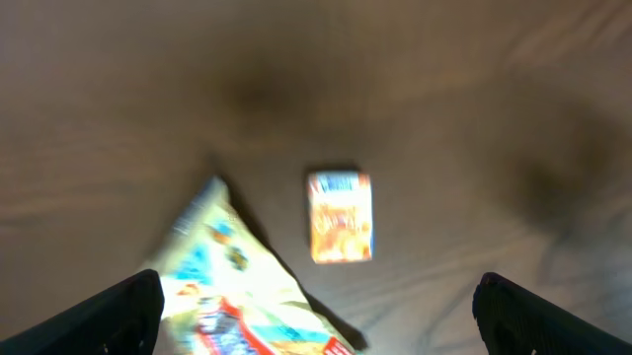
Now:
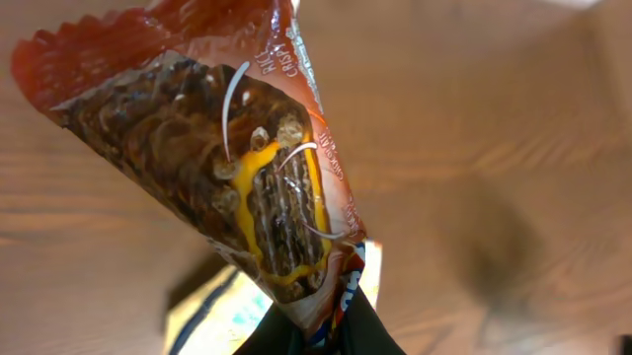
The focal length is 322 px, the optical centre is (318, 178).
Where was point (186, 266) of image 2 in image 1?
[149, 226]
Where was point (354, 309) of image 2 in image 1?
on the gripper
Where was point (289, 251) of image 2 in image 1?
moved
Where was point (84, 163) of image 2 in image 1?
[31, 141]
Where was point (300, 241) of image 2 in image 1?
moved
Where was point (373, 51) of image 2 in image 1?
out of view
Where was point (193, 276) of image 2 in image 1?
[158, 235]
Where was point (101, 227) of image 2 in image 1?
[60, 200]
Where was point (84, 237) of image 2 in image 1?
[47, 212]
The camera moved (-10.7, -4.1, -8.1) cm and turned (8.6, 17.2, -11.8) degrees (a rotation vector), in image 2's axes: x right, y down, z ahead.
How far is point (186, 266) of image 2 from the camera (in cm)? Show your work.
In image 1: (149, 226)
Lens distortion: small
With the camera's turn undone = (149, 226) rotated by (-8.6, -17.2, 11.8) degrees = (-26, 238)
Parallax in x = -26 - 186 = -212 px
Pixels from centre = -26 - 318 = -344 px
Depth = (focal length · move right - pixels from centre · move ahead) / parallax = (322 · (-10.7) - (-344) · (-8.1)) / (-212) = (-3445.4 - 2786.4) / (-212) = -6231.8 / (-212) = 29.4 cm
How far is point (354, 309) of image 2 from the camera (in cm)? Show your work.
In image 1: it moves with the camera, so can't triangulate
Estimated depth ≈ 6.9 cm
